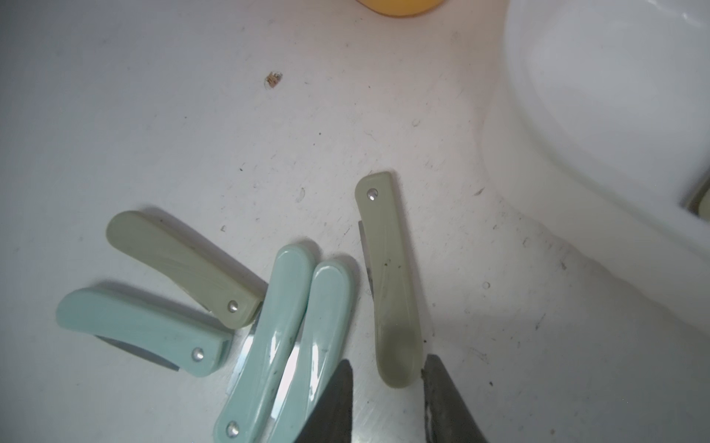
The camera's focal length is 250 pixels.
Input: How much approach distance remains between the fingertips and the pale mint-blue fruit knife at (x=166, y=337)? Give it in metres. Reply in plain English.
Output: Moving straight along its axis, the tool tip reaches the level of the pale mint-blue fruit knife at (x=166, y=337) after 0.029m.
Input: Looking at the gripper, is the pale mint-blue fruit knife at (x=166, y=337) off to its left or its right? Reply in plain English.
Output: With respect to the fingers, the pale mint-blue fruit knife at (x=166, y=337) is located on the left.
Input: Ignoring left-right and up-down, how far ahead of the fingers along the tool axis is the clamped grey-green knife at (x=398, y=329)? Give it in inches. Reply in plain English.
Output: The approach depth from the fingertips to the clamped grey-green knife at (x=398, y=329) is about 1.0in.
